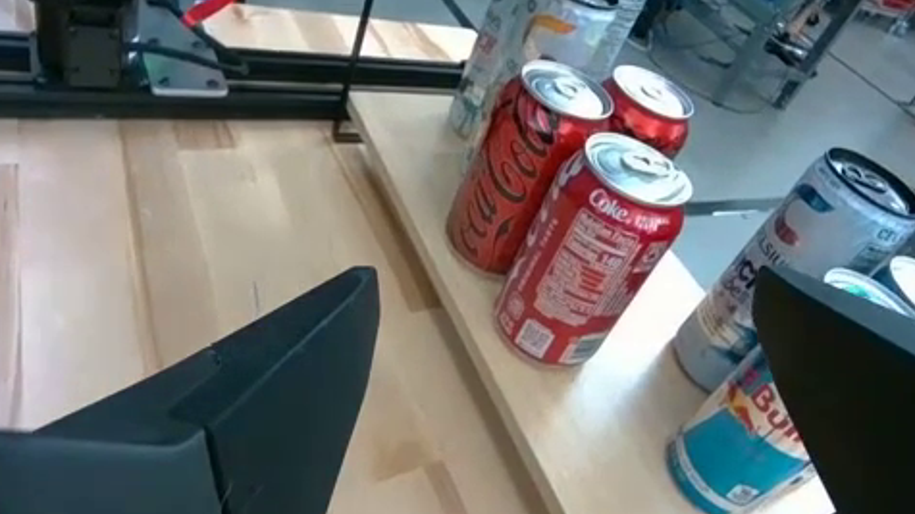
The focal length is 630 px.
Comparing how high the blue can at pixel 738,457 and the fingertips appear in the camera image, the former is lower.
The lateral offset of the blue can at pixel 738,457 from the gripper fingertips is 4 in right.
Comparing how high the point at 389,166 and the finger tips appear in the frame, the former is higher.
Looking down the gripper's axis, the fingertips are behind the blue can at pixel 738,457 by 5 in.
